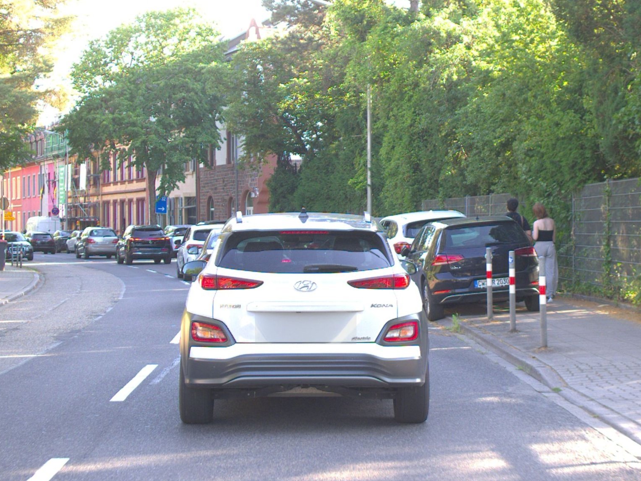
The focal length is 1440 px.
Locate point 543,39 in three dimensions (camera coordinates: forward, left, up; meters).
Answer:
(26.08, -4.02, 3.60)

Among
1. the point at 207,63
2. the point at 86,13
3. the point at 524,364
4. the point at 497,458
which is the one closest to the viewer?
the point at 497,458

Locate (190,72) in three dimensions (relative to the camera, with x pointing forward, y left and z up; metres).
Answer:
(71.93, 6.46, 8.32)

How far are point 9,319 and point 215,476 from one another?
15936 millimetres

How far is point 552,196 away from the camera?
86.9ft

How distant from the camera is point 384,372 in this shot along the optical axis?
9.66 metres

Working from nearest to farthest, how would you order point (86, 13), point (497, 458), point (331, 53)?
point (497, 458) < point (331, 53) < point (86, 13)

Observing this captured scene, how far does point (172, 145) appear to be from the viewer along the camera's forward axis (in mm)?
71268

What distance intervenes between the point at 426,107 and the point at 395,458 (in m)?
31.6

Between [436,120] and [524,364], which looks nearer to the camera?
[524,364]

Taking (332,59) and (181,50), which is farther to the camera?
(181,50)

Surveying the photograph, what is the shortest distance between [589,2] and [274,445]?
45.2 ft

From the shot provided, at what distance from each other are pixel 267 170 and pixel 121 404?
202 ft

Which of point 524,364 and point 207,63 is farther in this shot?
point 207,63

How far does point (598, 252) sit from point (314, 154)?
38408 millimetres

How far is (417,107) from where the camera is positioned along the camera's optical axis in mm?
40830

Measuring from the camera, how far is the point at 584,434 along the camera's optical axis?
10.3 m

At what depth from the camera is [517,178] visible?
31.6 meters

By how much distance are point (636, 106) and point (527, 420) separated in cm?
1092

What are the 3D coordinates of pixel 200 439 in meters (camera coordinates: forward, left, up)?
(10.10, 0.84, -1.38)

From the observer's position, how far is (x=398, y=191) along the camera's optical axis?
44.6 metres

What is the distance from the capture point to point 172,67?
7160 centimetres

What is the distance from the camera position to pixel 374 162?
46.9 metres
